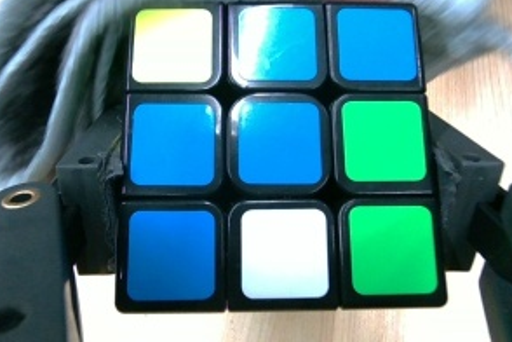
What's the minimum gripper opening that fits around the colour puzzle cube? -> About 64 millimetres.
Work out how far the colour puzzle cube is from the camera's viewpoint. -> About 77 millimetres.
